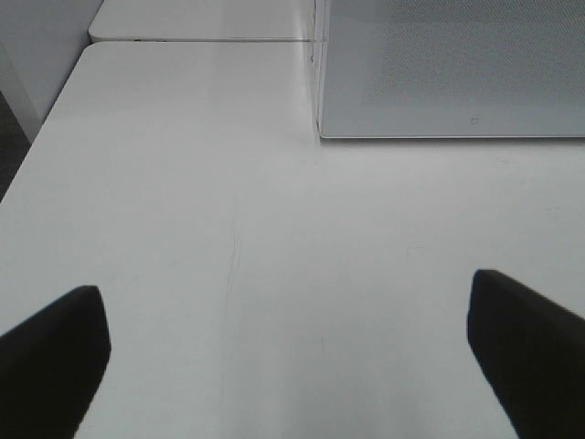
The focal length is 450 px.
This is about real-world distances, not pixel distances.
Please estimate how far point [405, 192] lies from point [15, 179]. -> Around 43.9cm.
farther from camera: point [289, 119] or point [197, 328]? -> Point [289, 119].
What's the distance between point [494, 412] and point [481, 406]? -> Around 1.0cm.
